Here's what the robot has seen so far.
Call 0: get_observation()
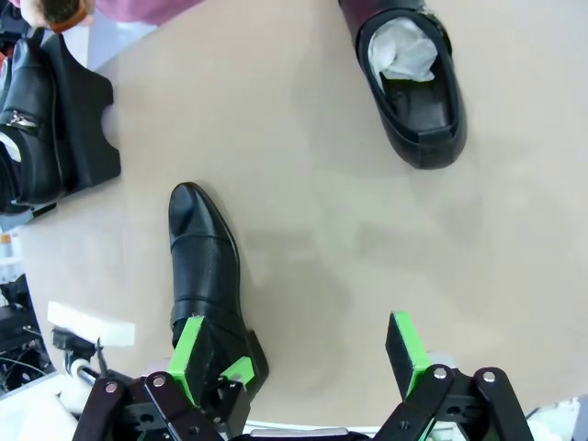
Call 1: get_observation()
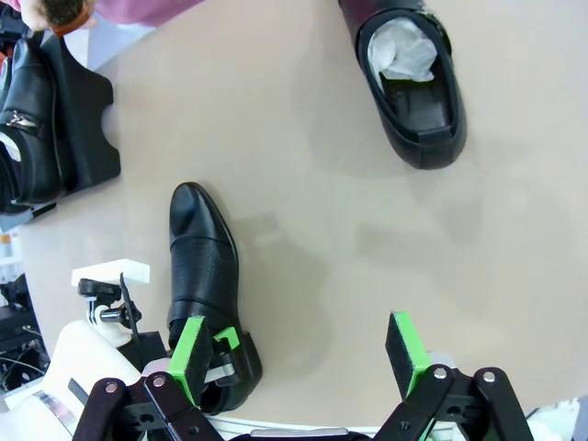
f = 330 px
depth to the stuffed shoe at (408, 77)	256 millimetres
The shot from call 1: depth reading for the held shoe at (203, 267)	352 millimetres
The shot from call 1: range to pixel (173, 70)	404 millimetres
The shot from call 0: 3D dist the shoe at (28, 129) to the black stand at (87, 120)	94 millimetres
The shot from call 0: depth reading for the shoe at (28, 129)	331 millimetres
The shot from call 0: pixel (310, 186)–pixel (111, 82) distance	382 millimetres
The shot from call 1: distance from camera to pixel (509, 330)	293 millimetres
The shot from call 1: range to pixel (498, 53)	266 millimetres
